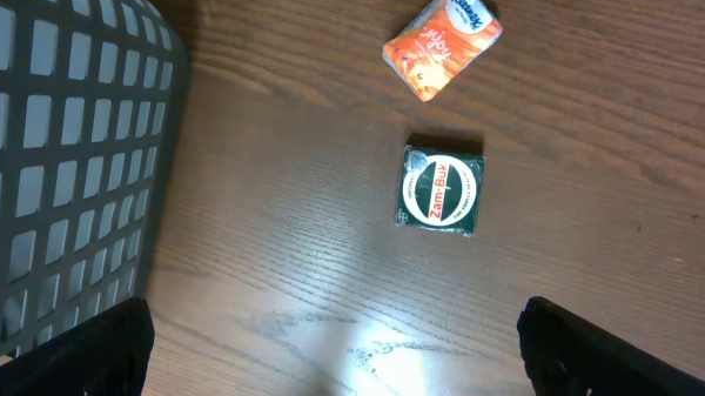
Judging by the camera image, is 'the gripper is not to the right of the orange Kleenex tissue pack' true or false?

True

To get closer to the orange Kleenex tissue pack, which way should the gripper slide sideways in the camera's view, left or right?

Right

